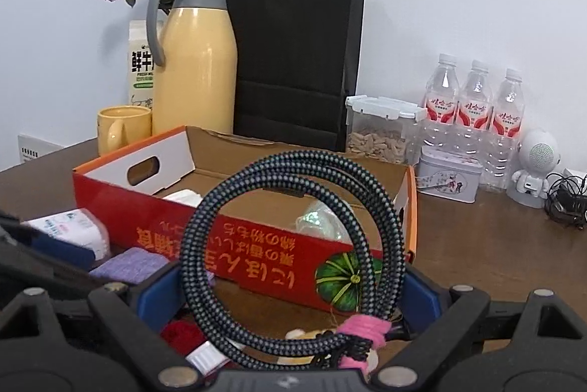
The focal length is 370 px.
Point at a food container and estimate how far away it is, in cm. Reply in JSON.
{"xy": [382, 125], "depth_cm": 57.5}
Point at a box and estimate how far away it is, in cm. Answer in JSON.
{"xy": [257, 248], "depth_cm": 29.2}
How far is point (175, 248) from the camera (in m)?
0.320
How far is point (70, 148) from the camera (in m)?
0.617
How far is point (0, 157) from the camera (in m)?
1.290
